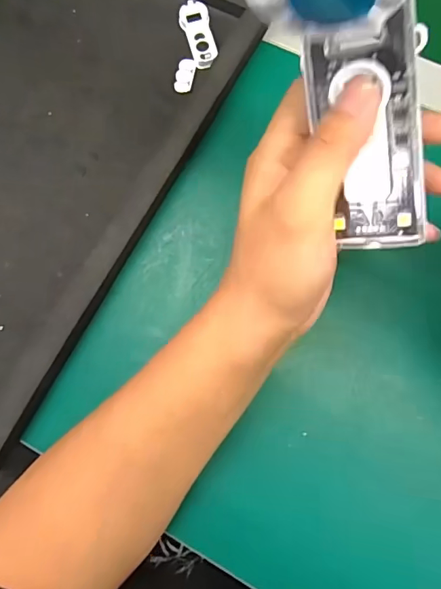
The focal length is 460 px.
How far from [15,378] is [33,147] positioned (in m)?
0.170

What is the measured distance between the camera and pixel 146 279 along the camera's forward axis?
1.095ft

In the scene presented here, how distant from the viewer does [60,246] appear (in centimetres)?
31.8

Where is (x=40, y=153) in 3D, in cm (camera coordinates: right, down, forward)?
(-13.7, -10.7, 33.6)

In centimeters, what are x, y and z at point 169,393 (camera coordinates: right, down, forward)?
(-2.6, 4.8, 23.4)

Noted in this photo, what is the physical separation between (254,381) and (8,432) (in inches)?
6.39

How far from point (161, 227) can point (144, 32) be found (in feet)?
0.523

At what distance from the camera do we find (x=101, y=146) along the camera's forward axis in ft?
1.105

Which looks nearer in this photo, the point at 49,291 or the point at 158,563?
the point at 49,291

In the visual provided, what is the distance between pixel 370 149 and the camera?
19.4 cm

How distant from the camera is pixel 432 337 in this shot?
12.86 inches

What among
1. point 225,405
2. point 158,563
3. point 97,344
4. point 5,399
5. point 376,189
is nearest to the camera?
point 376,189

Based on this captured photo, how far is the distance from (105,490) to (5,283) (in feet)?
0.532

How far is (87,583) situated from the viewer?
0.819ft

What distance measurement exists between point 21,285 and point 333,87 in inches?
9.54

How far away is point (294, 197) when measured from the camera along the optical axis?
187 mm

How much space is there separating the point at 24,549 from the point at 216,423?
0.379ft

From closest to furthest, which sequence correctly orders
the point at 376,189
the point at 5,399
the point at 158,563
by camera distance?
the point at 376,189, the point at 5,399, the point at 158,563

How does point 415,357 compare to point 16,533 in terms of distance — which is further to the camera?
point 415,357

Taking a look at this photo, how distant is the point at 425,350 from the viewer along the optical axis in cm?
32.6

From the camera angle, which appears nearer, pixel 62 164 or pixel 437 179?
pixel 437 179

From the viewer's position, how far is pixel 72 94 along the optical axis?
34.4cm

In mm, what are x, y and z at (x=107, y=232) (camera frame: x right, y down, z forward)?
(-78, -43, 312)
